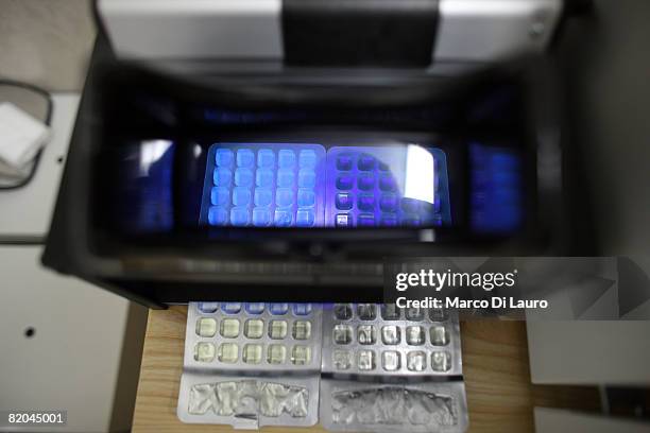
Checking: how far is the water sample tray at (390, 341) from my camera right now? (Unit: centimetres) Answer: 46.9 centimetres
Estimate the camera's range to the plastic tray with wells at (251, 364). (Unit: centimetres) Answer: 47.0 centimetres
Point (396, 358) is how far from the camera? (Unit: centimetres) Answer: 46.6 centimetres
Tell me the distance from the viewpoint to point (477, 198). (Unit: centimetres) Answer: 47.8 centimetres
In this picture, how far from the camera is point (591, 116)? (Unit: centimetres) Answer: 43.3 centimetres
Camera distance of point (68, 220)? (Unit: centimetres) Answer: 40.0 centimetres
